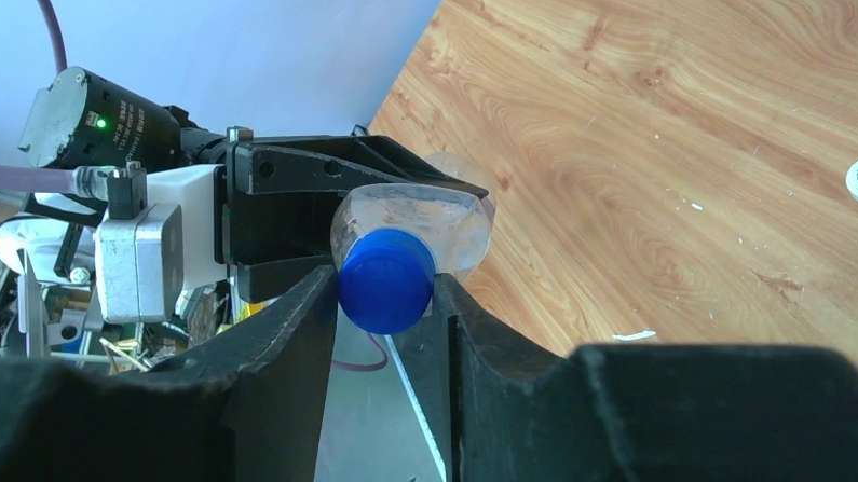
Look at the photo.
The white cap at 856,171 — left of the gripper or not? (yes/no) No
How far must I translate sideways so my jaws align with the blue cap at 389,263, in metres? right by 0.002
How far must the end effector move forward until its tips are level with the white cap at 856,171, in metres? 0.107
